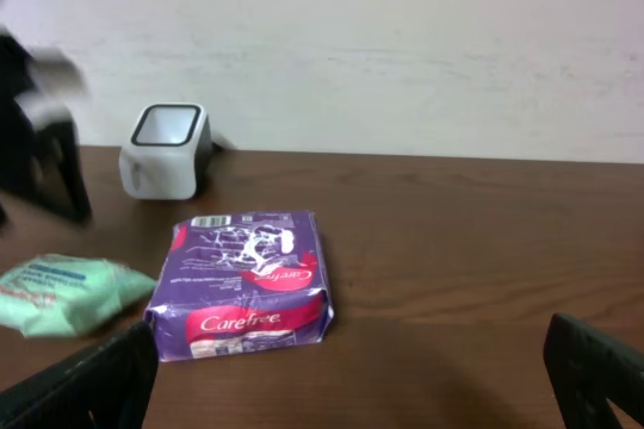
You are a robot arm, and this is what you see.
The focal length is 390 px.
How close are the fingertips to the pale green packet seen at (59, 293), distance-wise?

29.1 cm

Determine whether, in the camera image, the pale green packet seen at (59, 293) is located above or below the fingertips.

above

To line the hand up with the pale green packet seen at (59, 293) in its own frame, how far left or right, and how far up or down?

left: 21.6 cm, down: 10.5 cm

